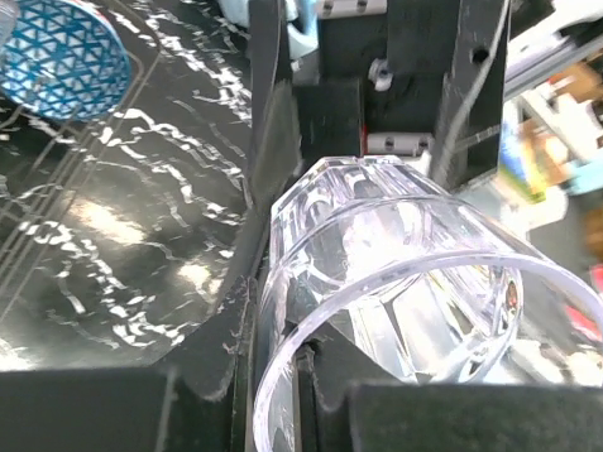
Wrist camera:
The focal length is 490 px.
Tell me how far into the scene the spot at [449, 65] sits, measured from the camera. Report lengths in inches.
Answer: 10.3 in
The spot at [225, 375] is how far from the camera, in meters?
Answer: 0.081 m
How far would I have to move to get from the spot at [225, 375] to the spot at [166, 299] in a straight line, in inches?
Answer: 17.1 in
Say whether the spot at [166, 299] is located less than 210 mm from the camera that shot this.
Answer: no
